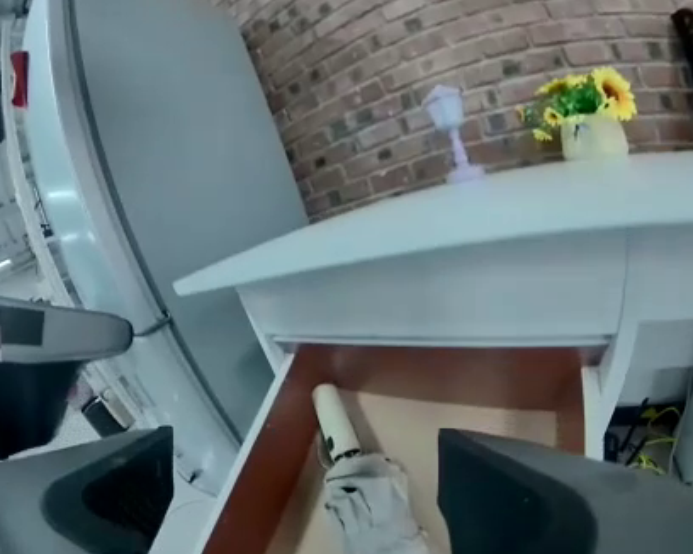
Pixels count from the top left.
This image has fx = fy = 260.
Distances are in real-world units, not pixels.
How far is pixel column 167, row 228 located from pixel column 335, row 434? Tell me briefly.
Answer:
Around 43 centimeters, point to point.
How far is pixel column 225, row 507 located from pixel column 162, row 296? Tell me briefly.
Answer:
Around 33 centimeters, point to point.
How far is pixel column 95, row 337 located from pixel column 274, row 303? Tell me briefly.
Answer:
Around 17 centimeters, point to point.
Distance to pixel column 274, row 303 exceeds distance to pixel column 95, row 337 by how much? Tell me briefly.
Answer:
by 16 centimeters
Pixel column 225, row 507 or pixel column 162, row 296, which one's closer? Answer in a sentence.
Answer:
Pixel column 225, row 507 is in front.
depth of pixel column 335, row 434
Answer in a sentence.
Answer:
It's 27 centimeters away.
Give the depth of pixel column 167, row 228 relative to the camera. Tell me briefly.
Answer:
About 38 centimeters from the camera.
